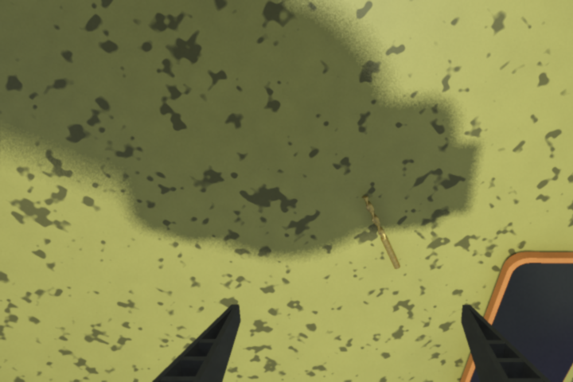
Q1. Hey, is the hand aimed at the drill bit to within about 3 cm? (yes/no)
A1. yes

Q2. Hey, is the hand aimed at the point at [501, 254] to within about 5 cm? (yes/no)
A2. no

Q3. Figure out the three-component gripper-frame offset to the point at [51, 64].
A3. 11.4 cm left, 8.0 cm up, 4.2 cm forward

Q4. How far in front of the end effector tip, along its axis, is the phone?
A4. about 9.4 cm

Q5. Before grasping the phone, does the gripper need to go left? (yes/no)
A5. no

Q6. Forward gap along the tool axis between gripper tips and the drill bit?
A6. about 7.5 cm

